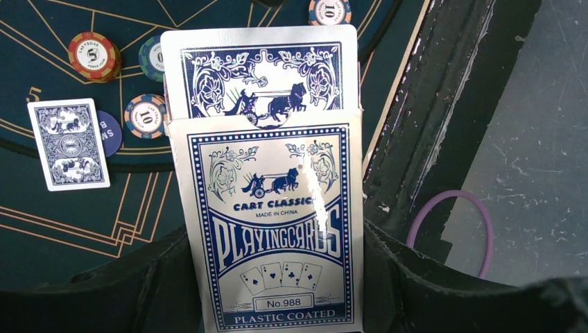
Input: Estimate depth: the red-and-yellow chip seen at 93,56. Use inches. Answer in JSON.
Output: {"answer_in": 10.5}
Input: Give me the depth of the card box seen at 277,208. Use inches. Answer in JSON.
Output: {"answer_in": 4.1}
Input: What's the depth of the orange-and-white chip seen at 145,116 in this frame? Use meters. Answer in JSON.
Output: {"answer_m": 0.277}
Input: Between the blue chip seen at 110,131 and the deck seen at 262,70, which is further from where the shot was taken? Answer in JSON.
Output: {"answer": "blue chip"}
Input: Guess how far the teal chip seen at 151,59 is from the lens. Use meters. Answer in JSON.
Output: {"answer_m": 0.276}
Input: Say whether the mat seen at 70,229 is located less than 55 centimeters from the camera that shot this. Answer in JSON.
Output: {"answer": true}
